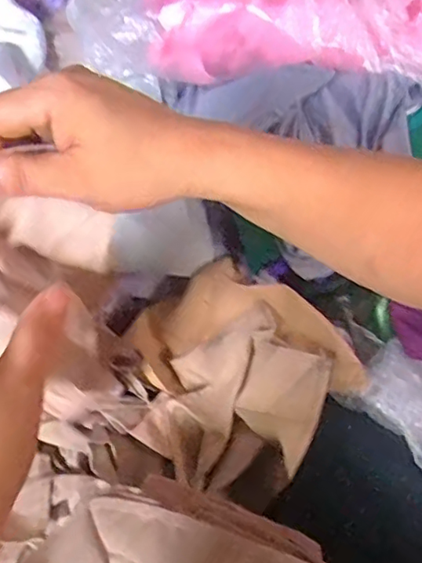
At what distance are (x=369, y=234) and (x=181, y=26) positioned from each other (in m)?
0.37

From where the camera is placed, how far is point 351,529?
0.56 m

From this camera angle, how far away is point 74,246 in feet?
1.05

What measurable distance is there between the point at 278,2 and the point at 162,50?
14.4cm

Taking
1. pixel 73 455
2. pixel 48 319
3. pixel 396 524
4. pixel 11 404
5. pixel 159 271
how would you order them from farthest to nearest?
pixel 159 271 → pixel 73 455 → pixel 396 524 → pixel 48 319 → pixel 11 404

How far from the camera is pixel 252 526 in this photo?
0.43m

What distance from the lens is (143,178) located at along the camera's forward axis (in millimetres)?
287

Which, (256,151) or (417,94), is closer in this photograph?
(256,151)

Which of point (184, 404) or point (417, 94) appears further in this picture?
point (184, 404)

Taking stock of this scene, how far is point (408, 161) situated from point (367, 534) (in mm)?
390

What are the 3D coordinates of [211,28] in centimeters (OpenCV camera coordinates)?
(0.0, -26.9, 59.5)

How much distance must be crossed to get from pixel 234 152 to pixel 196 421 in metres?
0.41

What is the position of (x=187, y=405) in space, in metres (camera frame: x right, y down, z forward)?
(-0.026, 0.142, 0.637)

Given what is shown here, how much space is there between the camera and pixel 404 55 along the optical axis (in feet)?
1.85

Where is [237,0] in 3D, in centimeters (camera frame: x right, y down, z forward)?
(2.7, -29.1, 57.8)

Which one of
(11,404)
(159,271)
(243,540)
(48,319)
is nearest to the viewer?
(11,404)

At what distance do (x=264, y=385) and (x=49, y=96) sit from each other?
415mm

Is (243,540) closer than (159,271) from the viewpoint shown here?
Yes

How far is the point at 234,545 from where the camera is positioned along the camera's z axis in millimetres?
405

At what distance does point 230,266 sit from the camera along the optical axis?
0.68 meters

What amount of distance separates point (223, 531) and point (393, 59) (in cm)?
47.5

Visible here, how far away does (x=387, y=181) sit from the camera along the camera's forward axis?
1.069 ft

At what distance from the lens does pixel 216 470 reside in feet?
2.03
